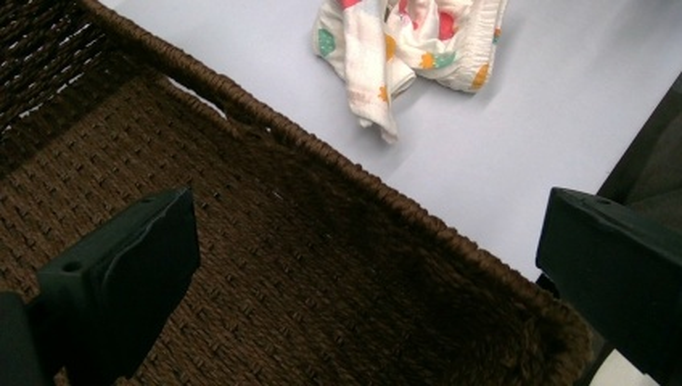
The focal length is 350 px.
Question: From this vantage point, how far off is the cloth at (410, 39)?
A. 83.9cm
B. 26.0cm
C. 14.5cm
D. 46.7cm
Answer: B. 26.0cm

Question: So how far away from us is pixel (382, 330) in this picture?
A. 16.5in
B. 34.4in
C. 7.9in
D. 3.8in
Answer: C. 7.9in

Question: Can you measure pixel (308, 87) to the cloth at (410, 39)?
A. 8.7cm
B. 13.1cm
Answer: A. 8.7cm

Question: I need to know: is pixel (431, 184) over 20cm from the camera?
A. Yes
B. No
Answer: A. Yes

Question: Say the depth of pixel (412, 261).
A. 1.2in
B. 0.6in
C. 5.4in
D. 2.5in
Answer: C. 5.4in

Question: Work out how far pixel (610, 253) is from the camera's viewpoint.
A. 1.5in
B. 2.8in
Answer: B. 2.8in

